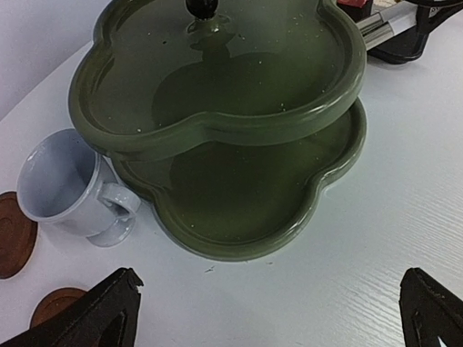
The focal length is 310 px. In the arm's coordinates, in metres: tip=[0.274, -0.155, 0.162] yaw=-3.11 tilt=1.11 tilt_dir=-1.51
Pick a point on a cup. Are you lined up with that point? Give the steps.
Cup: at (68, 188)
Spot straight below the gripper: (282, 318)
Gap right in the image ≈ -0.203 m
Gap up in the image ≈ 0.094 m
Image right, in the arm's axes = (cos(yaw), sin(yaw)) = (cos(-3.11), sin(-3.11)) = (-1.000, -0.032)
Image up, in the arm's axes = (-sin(yaw), cos(yaw)) = (0.032, -1.000)
Move = gap right * image right + gap up * image up = -0.203 * (-1.000, -0.032) + 0.094 * (0.032, -1.000) = (0.206, -0.088) m
New position = tip + move = (0.274, -0.155) + (0.206, -0.088) = (0.480, -0.243) m
Distance to move = sqrt(0.206^2 + (-0.088)^2) = 0.224 m
Lined up (within 0.02 m)? 0.224 >= 0.02, so no
